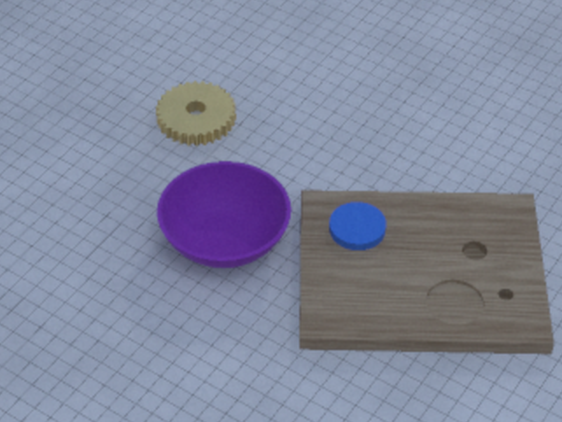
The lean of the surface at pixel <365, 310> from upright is 90°.
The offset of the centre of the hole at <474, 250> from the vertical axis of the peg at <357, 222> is 3.0 inches.
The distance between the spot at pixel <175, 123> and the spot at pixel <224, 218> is 3.6 inches.
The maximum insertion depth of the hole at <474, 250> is 0.3 inches.
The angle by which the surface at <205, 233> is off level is 0°.
